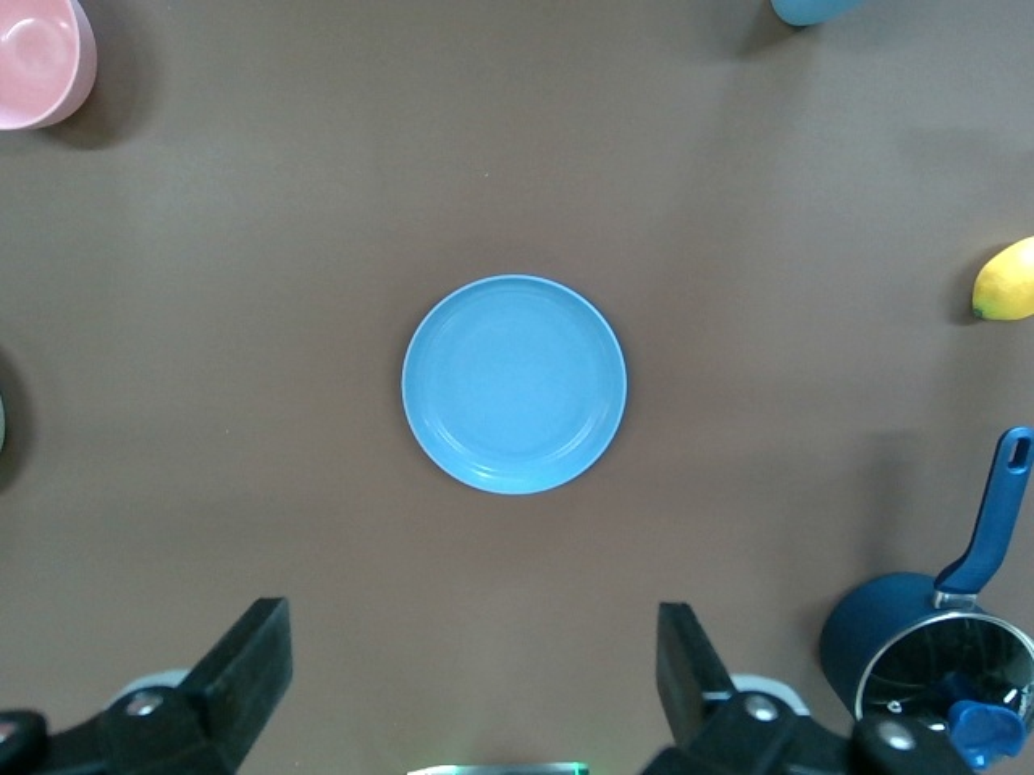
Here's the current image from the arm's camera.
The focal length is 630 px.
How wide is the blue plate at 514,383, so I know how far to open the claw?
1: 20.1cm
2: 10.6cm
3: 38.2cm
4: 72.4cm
1: 20.1cm
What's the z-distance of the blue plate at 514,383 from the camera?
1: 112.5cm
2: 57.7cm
2: 57.7cm
